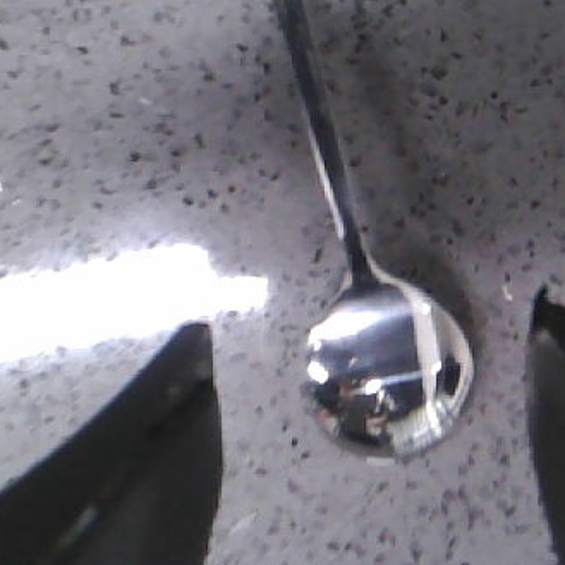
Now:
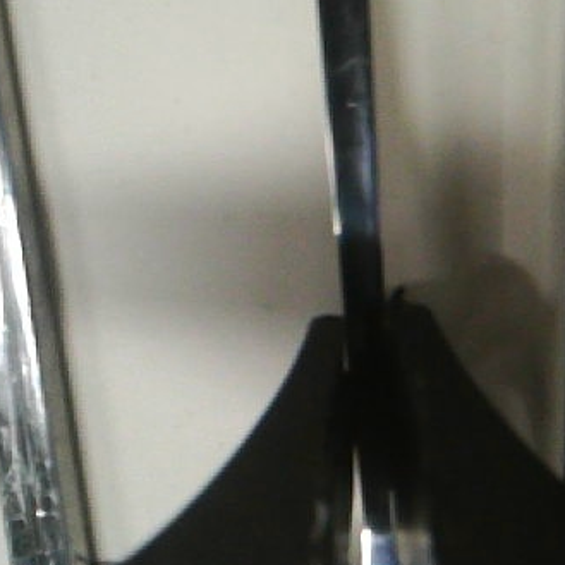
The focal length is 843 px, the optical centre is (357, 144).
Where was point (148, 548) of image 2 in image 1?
on the gripper
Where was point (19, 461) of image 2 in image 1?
out of view
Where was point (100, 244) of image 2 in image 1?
out of view
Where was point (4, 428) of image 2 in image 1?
out of view
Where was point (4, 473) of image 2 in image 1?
out of view
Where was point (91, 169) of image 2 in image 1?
out of view
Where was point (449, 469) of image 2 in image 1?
on the gripper
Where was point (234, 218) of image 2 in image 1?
out of view
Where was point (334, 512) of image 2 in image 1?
on the gripper
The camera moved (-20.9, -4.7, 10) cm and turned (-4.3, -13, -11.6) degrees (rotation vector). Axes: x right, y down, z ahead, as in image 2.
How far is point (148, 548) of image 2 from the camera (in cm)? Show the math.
In image 1: it moves with the camera, so can't triangulate
Estimated depth ≈ 6.4 cm
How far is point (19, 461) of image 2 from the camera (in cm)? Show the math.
In image 1: out of view, so can't triangulate
Estimated depth ≈ 14.5 cm
